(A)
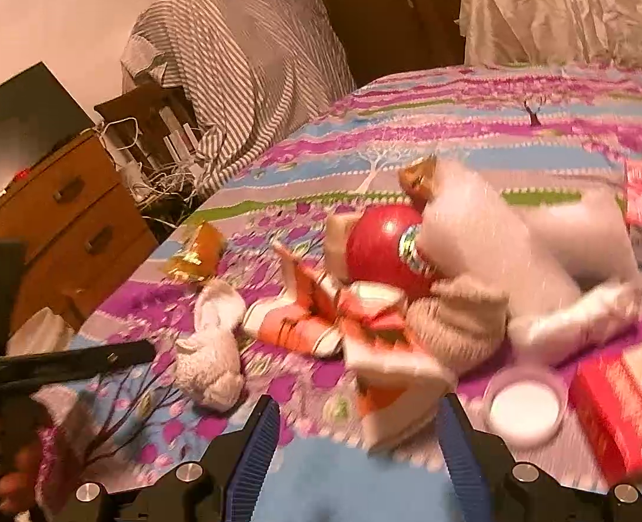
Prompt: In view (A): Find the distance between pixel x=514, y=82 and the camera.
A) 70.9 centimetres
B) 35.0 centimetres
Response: A)

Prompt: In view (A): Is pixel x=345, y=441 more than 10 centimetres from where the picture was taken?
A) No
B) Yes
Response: B)

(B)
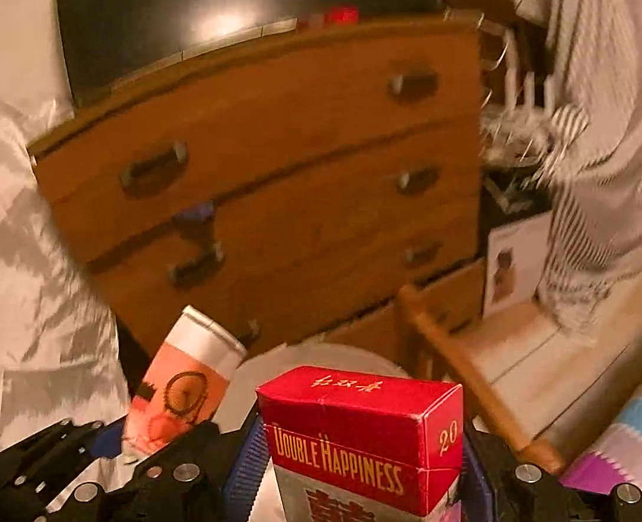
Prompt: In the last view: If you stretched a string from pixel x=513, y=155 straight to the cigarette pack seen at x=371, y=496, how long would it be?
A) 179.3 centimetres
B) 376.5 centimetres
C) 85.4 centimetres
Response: C)

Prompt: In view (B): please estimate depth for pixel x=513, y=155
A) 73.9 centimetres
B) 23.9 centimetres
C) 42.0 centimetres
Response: A)

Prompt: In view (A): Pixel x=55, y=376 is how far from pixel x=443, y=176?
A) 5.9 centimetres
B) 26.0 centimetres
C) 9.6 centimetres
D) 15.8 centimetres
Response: B)

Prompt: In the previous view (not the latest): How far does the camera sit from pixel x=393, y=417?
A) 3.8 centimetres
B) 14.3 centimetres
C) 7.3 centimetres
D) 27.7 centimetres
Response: B)

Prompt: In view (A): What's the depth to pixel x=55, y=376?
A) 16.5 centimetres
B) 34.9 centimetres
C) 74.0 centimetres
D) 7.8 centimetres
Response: A)

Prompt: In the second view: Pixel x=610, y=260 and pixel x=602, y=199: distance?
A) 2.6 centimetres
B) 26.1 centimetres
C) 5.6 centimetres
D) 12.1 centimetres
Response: B)

